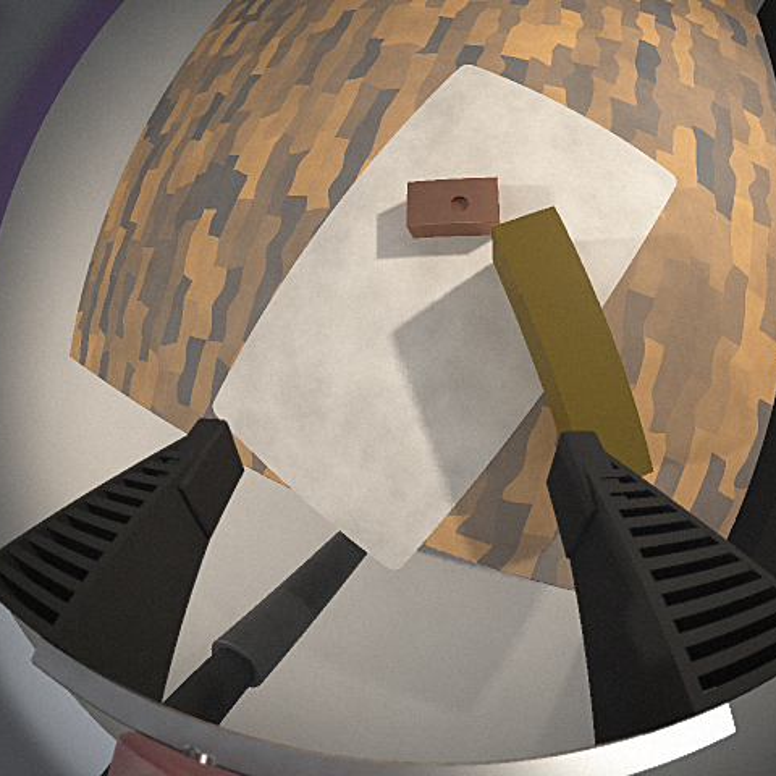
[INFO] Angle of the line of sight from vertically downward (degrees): 16
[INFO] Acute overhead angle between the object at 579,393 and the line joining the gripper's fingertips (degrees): 68
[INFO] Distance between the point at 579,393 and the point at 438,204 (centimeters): 20.3
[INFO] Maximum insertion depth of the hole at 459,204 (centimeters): 0.6
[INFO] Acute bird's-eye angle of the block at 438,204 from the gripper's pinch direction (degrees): 1
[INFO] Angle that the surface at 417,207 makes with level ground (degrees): 0
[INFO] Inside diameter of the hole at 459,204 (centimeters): 1.7
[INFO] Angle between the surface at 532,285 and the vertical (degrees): 90
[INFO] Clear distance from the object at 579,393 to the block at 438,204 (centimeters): 2.3
